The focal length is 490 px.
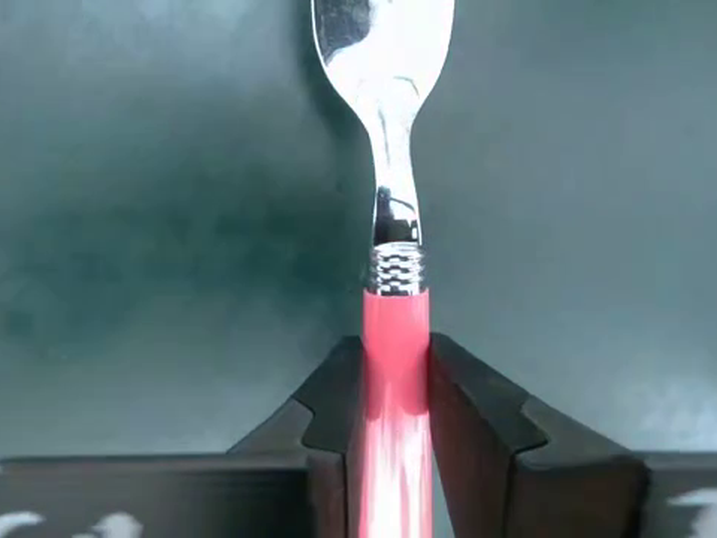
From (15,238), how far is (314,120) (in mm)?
68

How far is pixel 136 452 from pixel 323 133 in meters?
0.09

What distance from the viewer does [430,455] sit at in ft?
0.32

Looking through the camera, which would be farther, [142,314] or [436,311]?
[436,311]

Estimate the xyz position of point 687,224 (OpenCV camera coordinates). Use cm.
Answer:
(10.1, -1.3, 14.8)

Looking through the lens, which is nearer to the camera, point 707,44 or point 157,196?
point 157,196

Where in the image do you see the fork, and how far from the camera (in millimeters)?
(389, 256), 94 millimeters

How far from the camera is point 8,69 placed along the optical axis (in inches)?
3.56

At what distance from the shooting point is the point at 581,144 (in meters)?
0.13

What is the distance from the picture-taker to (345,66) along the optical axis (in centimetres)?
9.3

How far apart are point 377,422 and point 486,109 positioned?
7.9 cm

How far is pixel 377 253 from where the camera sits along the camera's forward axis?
0.313 feet

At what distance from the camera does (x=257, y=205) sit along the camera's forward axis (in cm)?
10.9

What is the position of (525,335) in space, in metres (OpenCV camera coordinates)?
(0.049, 0.020, 0.143)

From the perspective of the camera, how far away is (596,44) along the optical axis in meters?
0.12

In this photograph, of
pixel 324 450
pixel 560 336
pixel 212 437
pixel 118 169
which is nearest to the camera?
pixel 324 450

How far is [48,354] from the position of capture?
10.6 cm

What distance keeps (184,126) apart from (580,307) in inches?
4.71
